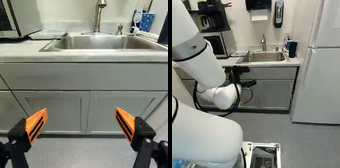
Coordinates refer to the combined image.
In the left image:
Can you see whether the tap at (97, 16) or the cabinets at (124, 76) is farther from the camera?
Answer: the tap
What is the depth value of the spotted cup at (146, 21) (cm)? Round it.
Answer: about 63 cm
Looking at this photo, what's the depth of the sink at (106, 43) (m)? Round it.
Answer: about 0.74 m
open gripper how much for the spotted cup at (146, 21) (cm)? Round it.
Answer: about 8 cm
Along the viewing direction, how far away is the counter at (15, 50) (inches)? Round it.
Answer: about 16 in
